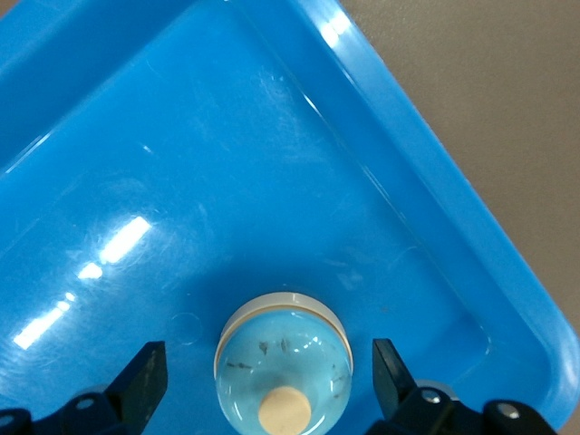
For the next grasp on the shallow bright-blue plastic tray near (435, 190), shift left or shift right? right
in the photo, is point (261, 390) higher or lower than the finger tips lower
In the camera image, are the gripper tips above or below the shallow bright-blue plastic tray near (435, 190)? below
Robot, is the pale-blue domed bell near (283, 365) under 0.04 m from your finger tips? yes
